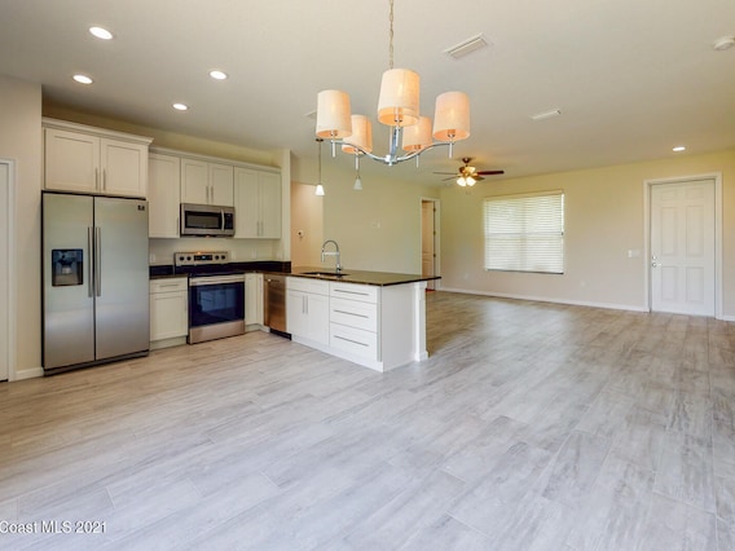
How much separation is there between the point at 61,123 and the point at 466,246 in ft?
26.4

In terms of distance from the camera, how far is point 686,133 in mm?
5153

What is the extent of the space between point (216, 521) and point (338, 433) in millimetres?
952

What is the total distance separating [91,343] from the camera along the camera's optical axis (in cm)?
383

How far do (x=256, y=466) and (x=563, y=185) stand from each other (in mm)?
7928

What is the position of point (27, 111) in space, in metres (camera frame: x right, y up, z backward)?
(-3.23, 1.56, -3.50)

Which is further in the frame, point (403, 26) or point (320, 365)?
point (320, 365)

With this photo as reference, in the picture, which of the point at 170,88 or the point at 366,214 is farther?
the point at 366,214

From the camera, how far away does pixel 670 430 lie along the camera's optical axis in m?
2.56

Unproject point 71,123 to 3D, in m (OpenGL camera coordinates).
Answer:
(-3.02, 1.55, -3.76)

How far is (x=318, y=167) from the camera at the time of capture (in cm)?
673

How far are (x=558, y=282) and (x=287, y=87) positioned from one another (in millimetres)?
6811

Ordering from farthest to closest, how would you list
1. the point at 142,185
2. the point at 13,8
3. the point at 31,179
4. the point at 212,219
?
the point at 212,219 → the point at 142,185 → the point at 31,179 → the point at 13,8

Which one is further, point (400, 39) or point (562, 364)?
point (562, 364)

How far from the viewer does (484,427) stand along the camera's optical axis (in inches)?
102

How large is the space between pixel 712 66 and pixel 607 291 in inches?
195

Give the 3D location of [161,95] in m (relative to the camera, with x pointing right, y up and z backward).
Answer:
(-2.12, 1.85, -3.80)

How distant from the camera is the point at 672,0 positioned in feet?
7.83

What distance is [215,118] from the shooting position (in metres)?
4.52

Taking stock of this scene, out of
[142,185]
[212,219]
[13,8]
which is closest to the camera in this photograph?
[13,8]

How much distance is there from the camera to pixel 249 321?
548 centimetres

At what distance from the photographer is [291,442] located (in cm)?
239

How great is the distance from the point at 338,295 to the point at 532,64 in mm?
2847
